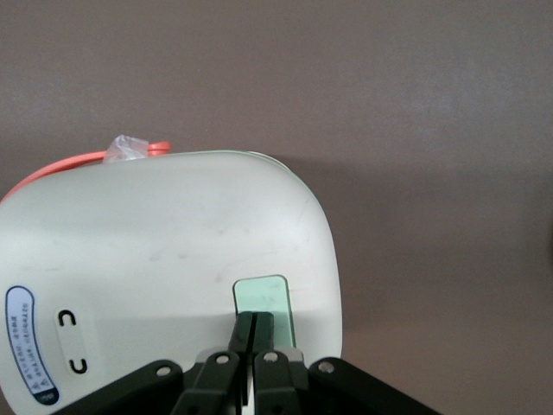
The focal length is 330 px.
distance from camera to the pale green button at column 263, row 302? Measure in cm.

Approx. 15.5 centimeters.

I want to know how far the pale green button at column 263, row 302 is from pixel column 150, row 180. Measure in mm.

Approx. 77 millimeters.

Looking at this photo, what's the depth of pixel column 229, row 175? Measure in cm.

Approx. 15.1 centimeters.

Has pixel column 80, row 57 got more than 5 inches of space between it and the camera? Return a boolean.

True

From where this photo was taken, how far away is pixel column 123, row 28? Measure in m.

Approx. 0.306 meters.

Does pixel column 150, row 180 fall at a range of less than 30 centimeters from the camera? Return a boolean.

True

